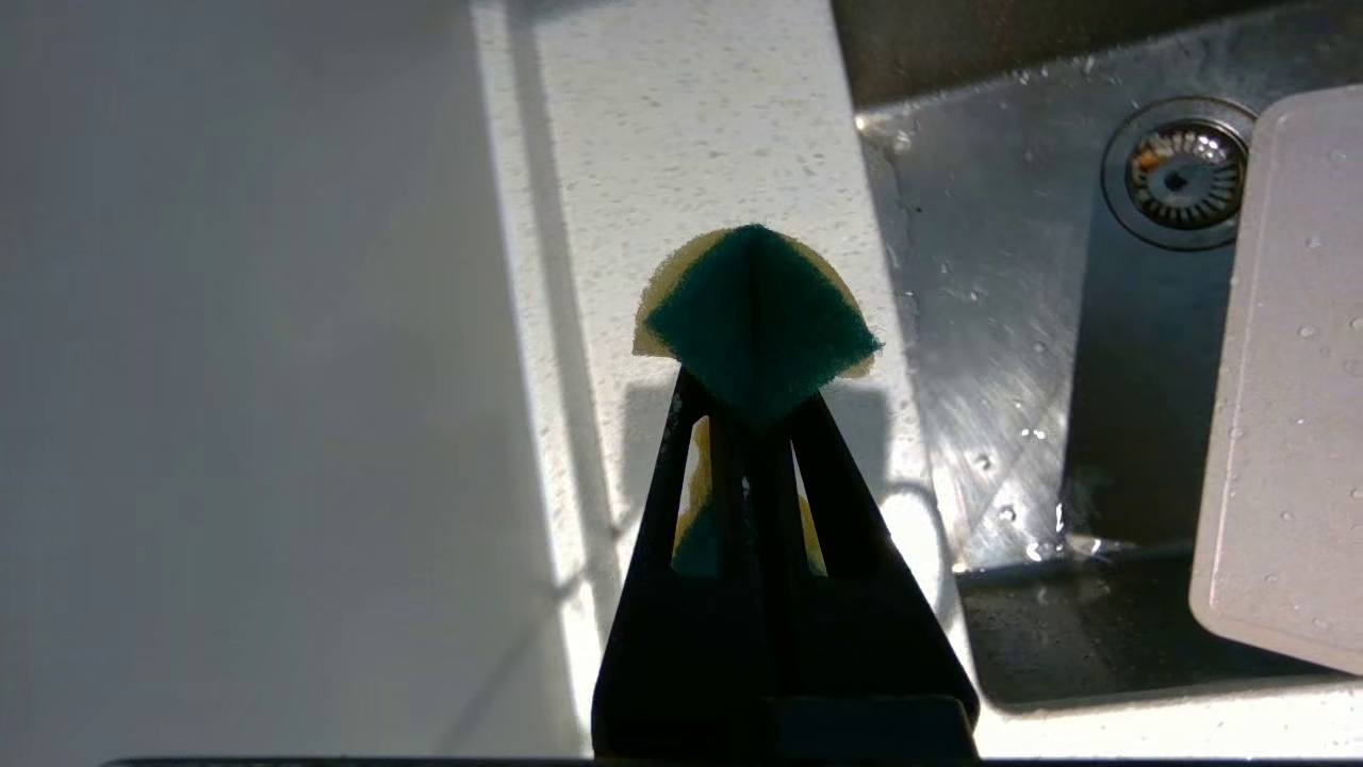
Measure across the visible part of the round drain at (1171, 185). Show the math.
Actual size ≈ 11.6 cm
Edges: (1163, 246), (1184, 98)
Size in pixels = √((1184 - 1163)² + (246 - 98)²) = 149 px
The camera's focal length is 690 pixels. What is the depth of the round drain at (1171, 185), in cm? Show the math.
Distance = focal length · actual size / size in pixels = 690 · 11.6 / 149 = 53.7 cm
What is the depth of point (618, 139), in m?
0.381
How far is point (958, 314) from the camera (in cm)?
54.4
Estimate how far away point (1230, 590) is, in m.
0.309
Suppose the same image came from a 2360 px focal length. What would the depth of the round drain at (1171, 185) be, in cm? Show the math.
Distance = focal length · actual size / size in pixels = 2360 · 11.6 / 149 = 183.7 cm
